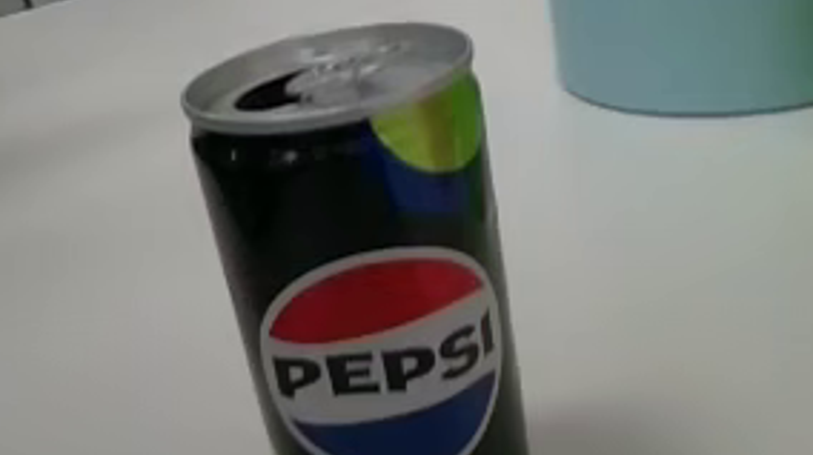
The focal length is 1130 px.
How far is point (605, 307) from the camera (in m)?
0.311
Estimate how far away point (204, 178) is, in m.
0.193
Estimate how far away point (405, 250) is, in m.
0.186
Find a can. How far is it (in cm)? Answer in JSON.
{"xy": [353, 218], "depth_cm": 18.2}
